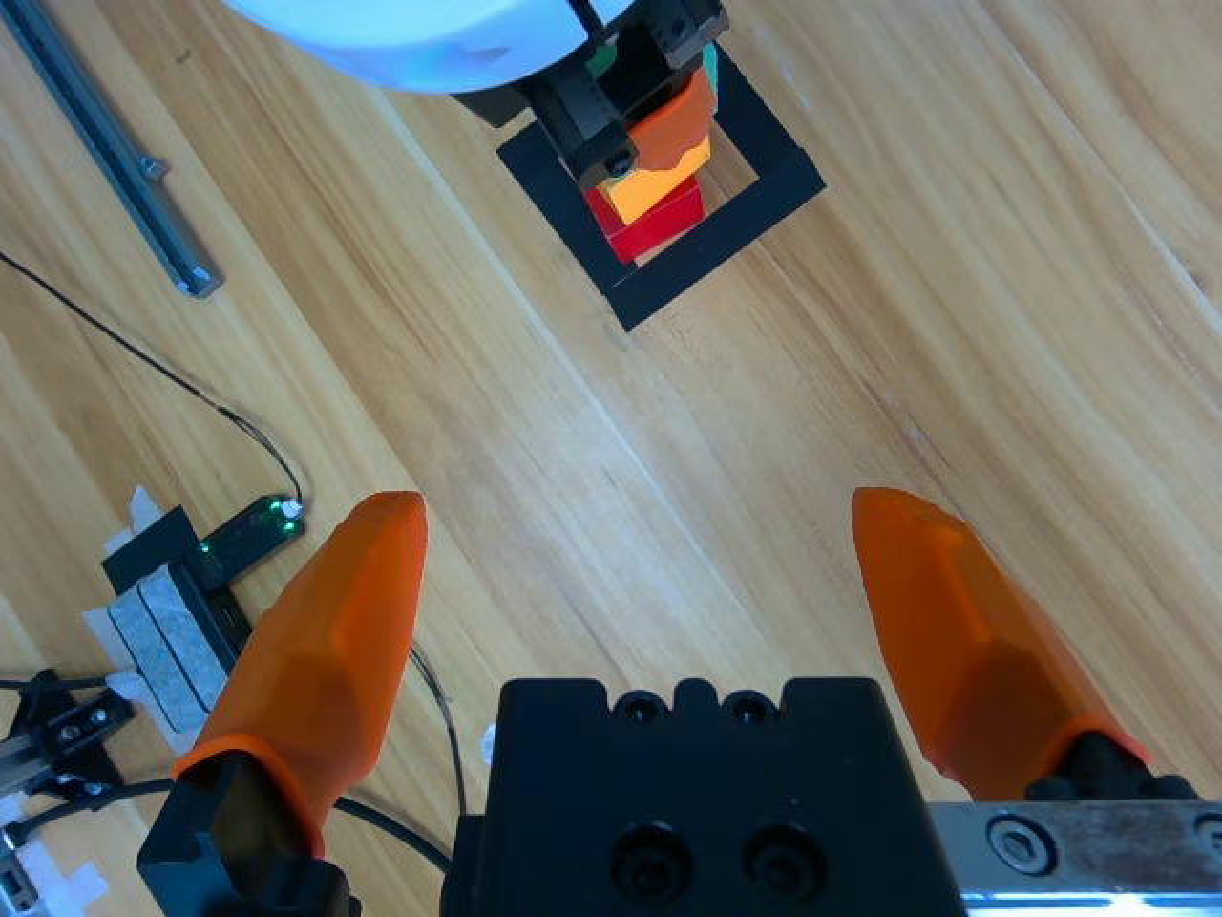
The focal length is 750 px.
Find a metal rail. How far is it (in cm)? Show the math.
Pixel: (115, 155)
Edge pixels: (92, 156), (131, 131)
Apparent size = √((131 - 92)² + (156 - 131)²) = 46 px
Real size ≈ 2.3 cm
Depth = focal length × real size / apparent size = 750 × 2.3 / 46 = 37.5 cm
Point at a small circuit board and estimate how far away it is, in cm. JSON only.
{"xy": [251, 533], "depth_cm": 34.5}
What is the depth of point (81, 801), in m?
0.366
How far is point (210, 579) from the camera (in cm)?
34.9
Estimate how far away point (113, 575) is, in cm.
37.3
